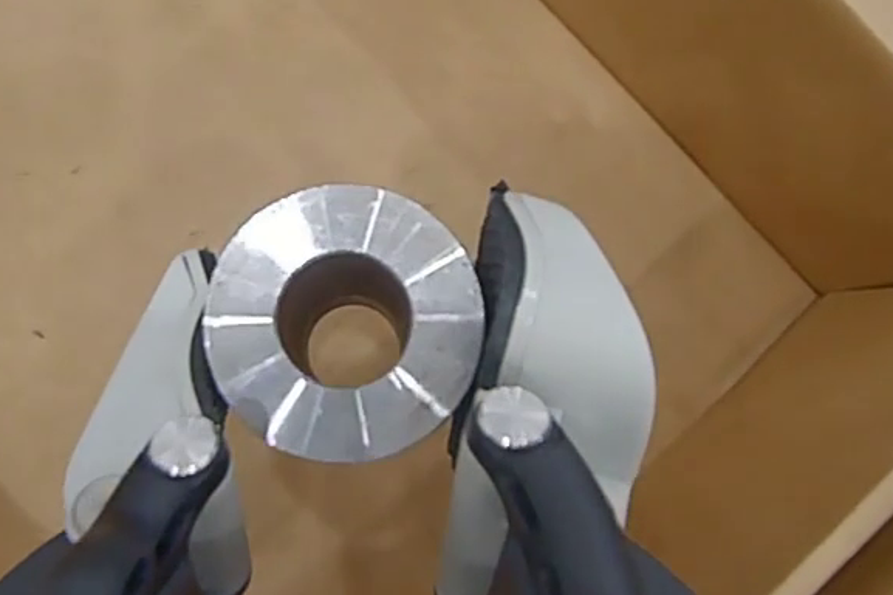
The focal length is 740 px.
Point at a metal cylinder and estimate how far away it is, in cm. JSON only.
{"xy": [265, 385], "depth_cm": 10.4}
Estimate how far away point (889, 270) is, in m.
0.149
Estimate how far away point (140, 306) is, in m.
0.180
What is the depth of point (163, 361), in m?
0.103
